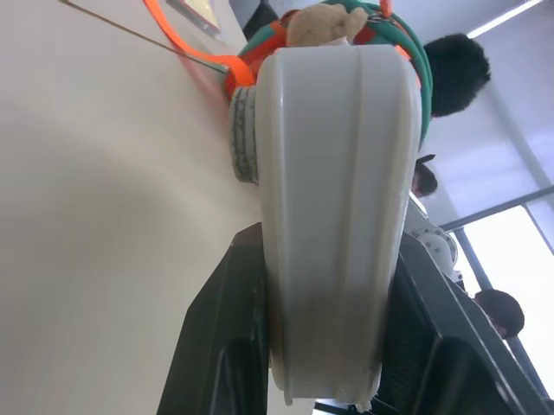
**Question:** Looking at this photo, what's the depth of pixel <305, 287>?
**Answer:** 6.2 cm

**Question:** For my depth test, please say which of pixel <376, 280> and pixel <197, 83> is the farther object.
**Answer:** pixel <197, 83>

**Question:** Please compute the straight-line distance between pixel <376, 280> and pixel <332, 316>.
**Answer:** 1.1 cm

